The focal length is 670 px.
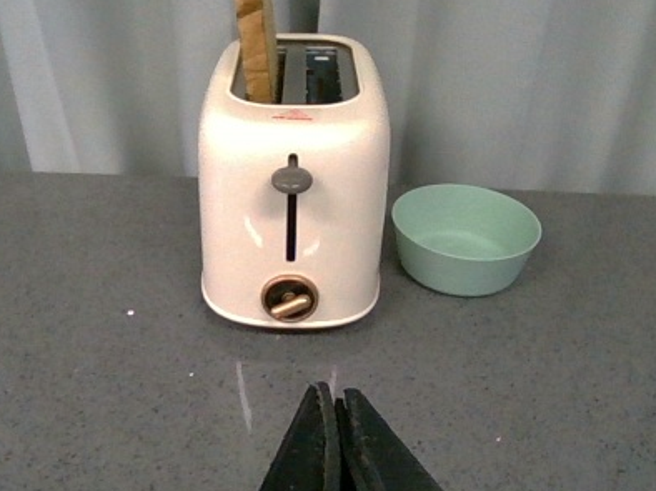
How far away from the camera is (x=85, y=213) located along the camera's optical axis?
24.85 inches

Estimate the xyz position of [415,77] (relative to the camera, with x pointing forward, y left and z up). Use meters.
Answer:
(0.673, -0.085, 0.166)

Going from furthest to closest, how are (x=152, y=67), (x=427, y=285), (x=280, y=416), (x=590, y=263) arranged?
(x=152, y=67), (x=590, y=263), (x=427, y=285), (x=280, y=416)

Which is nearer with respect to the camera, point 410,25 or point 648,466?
point 648,466

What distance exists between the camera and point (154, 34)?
642 millimetres

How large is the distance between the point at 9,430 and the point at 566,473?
34.1 centimetres

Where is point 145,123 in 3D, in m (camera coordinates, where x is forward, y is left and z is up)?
(0.695, 0.193, 0.129)

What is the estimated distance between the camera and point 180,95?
66.1cm

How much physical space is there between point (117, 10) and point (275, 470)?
63.6cm

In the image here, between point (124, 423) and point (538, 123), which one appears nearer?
point (124, 423)

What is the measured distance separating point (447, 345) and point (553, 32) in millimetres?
315

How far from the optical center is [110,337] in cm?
47.8

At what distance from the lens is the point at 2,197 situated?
0.652m

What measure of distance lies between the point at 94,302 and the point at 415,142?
1.224ft

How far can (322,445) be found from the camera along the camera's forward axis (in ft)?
0.269

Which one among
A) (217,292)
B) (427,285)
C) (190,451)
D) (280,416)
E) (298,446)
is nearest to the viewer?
(298,446)

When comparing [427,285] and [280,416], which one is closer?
[280,416]

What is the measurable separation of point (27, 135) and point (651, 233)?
2.072ft

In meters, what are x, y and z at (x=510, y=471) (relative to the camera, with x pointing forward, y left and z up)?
(0.398, -0.107, -0.134)

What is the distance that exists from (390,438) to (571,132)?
0.674m

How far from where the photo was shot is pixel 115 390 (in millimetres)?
431

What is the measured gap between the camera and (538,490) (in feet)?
1.276

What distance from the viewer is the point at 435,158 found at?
0.710 metres
